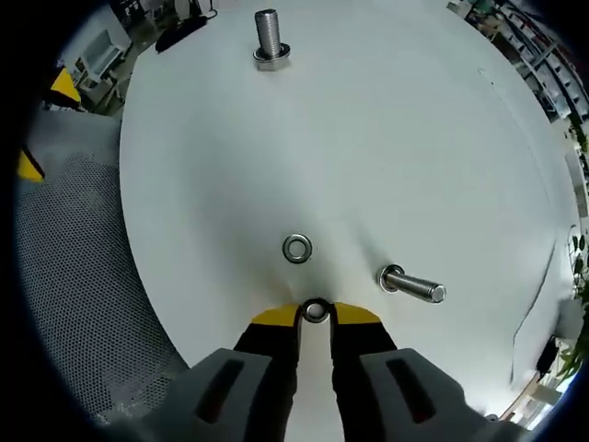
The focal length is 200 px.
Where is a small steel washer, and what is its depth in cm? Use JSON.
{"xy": [295, 238], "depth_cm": 13.3}
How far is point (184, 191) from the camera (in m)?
0.14
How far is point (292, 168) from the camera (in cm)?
14.0
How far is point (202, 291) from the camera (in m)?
0.13
